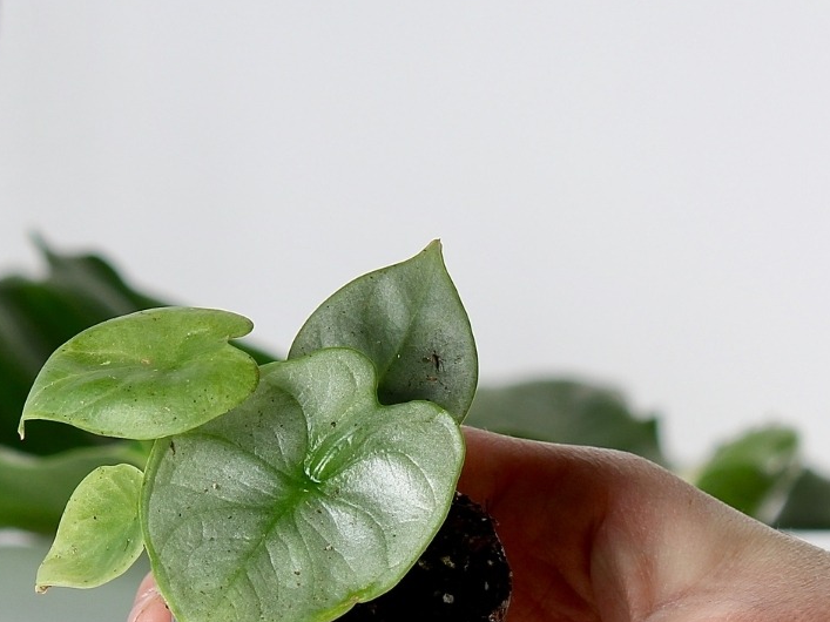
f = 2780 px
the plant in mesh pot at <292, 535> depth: 46 cm
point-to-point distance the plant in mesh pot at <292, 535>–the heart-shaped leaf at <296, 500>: 1 cm
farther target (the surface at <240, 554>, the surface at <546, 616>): the surface at <546, 616>
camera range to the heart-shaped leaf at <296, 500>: 47 cm
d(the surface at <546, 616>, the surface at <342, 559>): 13 cm
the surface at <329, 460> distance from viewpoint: 47 cm
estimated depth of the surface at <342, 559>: 46 cm
